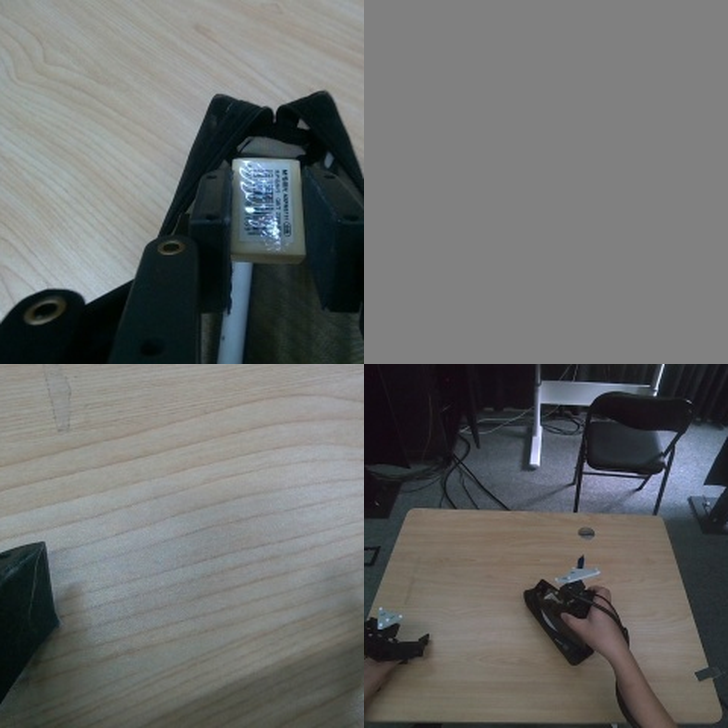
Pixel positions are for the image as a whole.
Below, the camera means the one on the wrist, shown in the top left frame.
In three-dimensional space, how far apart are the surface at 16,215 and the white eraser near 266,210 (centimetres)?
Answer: 19.0
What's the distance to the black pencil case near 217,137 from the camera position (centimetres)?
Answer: 14.9
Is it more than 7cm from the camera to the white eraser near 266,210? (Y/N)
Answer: Y
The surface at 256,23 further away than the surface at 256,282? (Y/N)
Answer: Y
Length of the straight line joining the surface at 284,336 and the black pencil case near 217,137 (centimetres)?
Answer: 10.8
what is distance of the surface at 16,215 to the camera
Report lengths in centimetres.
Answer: 23.1
